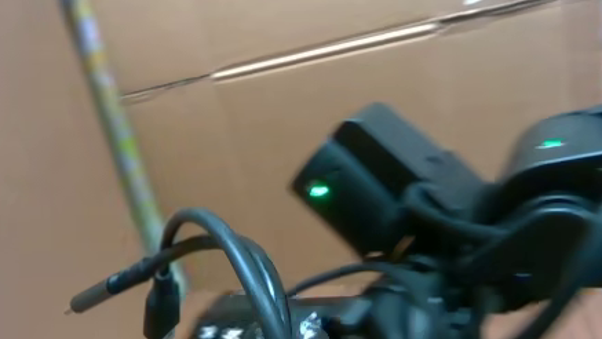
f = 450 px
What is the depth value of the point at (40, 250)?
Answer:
It's 66.6 centimeters away.
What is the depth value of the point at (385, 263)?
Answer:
It's 21.5 centimeters away.
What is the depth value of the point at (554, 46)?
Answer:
It's 63.7 centimeters away.
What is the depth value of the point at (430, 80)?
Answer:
It's 69.6 centimeters away.
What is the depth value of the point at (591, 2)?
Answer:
It's 60.9 centimeters away.
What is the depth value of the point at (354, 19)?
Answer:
It's 69.9 centimeters away.
